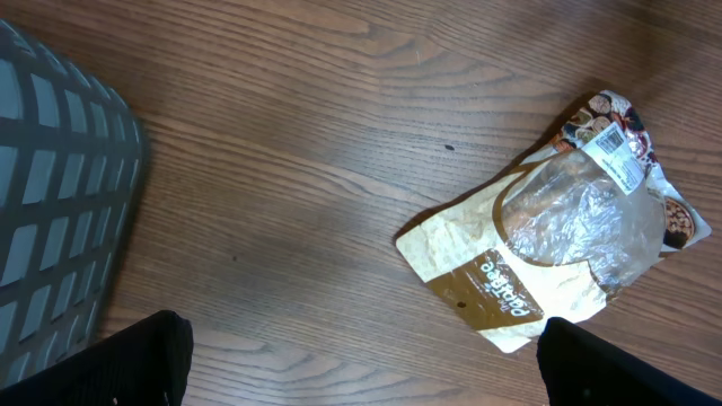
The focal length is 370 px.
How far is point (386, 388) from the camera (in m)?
0.33
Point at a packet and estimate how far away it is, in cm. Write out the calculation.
Position in the image: (527, 254)
Edge pixels: (450, 305), (656, 161)
Apparent size = √((656 - 450)² + (305 - 161)²) = 251 px
True size ≈ 20.2 cm
Distance = focal length · true size / apparent size = 370 · 20.2 / 251 = 29.8 cm
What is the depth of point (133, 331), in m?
0.08
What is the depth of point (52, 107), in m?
0.16
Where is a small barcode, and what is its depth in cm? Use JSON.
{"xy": [610, 141], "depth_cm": 28.8}
